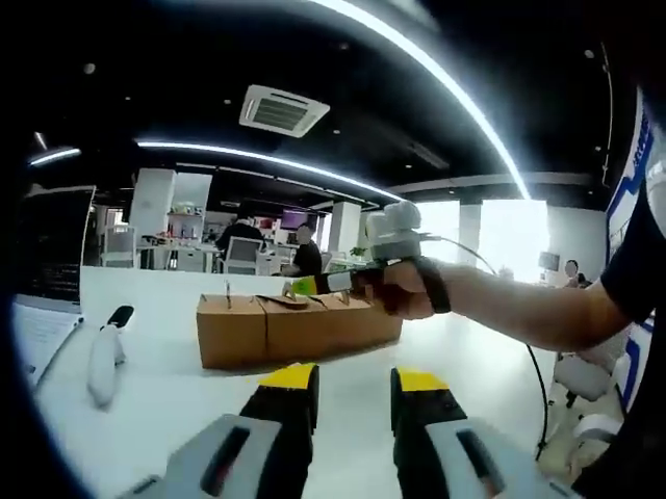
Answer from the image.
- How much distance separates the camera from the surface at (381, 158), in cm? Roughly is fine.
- 347 cm
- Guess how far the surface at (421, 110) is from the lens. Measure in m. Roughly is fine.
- 2.02 m
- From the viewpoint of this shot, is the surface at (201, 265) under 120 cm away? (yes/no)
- no
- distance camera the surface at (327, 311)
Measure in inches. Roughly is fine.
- 13 in
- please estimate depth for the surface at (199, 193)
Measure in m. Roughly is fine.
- 3.08 m
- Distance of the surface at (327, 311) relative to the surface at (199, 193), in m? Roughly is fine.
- 4.03 m
